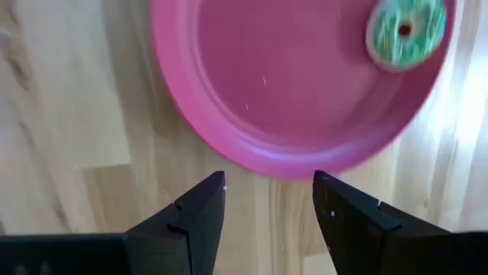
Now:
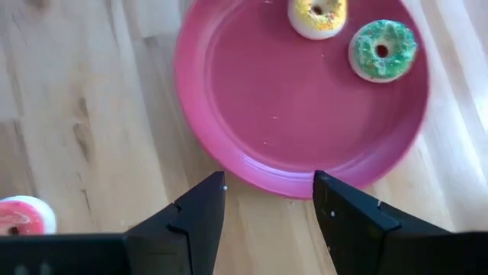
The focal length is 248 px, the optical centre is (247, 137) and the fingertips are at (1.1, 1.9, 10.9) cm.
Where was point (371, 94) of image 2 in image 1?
[374, 78]
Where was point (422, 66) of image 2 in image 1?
[435, 65]
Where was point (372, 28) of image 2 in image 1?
[407, 2]
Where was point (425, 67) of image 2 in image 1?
[439, 67]
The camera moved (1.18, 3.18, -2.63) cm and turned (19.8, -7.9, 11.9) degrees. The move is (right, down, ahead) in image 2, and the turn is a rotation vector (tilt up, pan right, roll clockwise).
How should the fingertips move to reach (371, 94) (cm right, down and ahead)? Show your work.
In image 1: (374, 78)
Lens distortion: small
Corrected for the turn = (374, 78) rotated by (-19.8, 7.9, -11.9) degrees = (407, 134)
Parallax in y = 134 - 94 = 40 px
Pixels from centre = 134 - 137 = -3 px
Depth = (focal length * move down - pixels from centre * move ahead) / parallax = (248 * 3.18 - (-3) * (-2.63)) / 40 = (788.64 - 7.89) / 40 = 780.75 / 40 = 19.5 cm
Right of the camera ~ 9.9 cm
Down from the camera ~ -3.4 cm
Offset = (right, down, depth) - fingertips = (9.9, -3.4, 19.5) - (1.1, 1.9, 10.9) = (8.8, -5.3, 8.6) cm
Would the fingertips close on that exact spot? no
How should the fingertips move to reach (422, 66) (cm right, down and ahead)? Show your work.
In image 1: (435, 65)
Lens distortion: small
Corrected for the turn = (435, 65) rotated by (-19.8, 7.9, -11.9) degrees = (467, 107)
Parallax in x = 467 - 422 = 45 px
Pixels from centre = 467 - 247 = 220 px
Depth = (focal length * move right - pixels from centre * move ahead) / parallax = (248 * 1.18 - 220 * (-2.63)) / 45 = (292.64 - (-578.6)) / 45 = 871.24 / 45 = 19.4 cm
Right of the camera ~ 13.9 cm
Down from the camera ~ -5.6 cm
Offset = (right, down, depth) - fingertips = (13.9, -5.6, 19.4) - (1.1, 1.9, 10.9) = (12.8, -7.5, 8.5) cm
Would the fingertips close on that exact spot? no
